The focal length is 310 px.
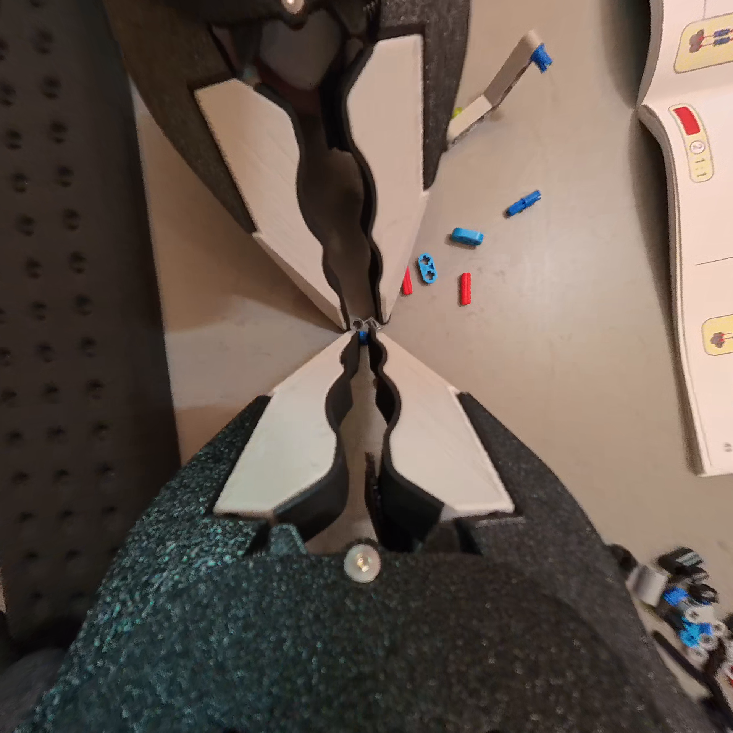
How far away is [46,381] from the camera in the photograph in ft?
0.518

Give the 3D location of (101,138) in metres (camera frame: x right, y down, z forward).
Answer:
(-0.135, -0.116, 0.156)

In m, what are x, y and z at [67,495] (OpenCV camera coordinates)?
(-0.154, 0.067, 0.159)

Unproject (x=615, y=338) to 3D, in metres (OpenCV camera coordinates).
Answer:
(0.127, -0.014, 0.157)

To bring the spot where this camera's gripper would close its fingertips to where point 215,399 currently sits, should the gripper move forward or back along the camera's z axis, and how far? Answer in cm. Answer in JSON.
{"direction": "forward", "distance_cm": 2.1}

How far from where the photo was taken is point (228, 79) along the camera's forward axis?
0.285 ft

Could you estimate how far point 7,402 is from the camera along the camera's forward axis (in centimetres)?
16.0

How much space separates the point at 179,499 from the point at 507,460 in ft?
0.244

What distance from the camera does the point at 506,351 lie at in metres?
0.161

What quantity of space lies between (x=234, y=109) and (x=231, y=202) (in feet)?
0.085

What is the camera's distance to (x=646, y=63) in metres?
0.151

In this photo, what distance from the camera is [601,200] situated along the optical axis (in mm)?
155

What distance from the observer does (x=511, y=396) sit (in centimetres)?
16.2

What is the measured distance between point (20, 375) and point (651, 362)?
323mm

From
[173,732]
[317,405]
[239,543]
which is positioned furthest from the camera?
[317,405]

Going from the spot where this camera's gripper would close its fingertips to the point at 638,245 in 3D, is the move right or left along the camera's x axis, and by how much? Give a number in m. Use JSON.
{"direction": "right", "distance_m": 0.137}

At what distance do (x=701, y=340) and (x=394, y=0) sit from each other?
19.1cm

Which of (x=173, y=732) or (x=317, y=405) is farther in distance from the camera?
(x=317, y=405)

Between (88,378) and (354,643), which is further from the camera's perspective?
(88,378)

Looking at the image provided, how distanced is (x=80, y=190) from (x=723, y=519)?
36.3 centimetres

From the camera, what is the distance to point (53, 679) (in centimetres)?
12.3

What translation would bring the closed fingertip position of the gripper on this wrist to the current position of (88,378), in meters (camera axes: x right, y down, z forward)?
(-0.141, 0.021, 0.005)

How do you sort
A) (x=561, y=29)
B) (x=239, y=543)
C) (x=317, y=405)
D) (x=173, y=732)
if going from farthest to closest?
(x=561, y=29)
(x=317, y=405)
(x=239, y=543)
(x=173, y=732)

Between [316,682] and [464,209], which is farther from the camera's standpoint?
[464,209]

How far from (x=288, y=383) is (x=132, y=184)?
0.157 metres

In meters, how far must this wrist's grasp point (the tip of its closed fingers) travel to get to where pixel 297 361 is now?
0.043

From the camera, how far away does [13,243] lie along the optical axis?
156mm
